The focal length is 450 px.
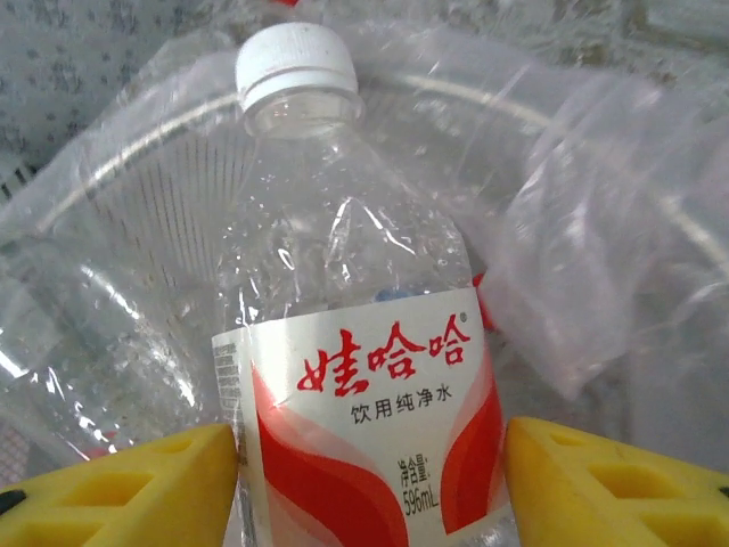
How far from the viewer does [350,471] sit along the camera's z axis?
0.256 ft

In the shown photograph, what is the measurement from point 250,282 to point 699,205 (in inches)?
3.71

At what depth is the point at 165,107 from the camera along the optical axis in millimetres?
154

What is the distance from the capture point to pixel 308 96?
0.342 ft

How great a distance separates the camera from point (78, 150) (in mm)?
162

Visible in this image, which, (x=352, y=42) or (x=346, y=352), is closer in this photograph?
(x=346, y=352)

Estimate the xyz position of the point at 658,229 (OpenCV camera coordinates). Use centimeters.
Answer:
(5.9, -0.9, 8.8)

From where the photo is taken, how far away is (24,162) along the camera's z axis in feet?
2.107

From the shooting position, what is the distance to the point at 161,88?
155 mm

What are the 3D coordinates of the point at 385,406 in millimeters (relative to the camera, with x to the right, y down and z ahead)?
(4, 24, 81)

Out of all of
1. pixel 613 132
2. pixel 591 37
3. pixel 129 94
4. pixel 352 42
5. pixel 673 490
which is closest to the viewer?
pixel 673 490

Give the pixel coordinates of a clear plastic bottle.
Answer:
(354, 377)

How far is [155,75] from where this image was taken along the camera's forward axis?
1.961 feet

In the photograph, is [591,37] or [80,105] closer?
[591,37]

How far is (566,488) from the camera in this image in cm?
6.7

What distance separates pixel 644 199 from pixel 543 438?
2.04 inches

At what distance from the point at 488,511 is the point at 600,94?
0.299 feet

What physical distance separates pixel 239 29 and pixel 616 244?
60.7 cm
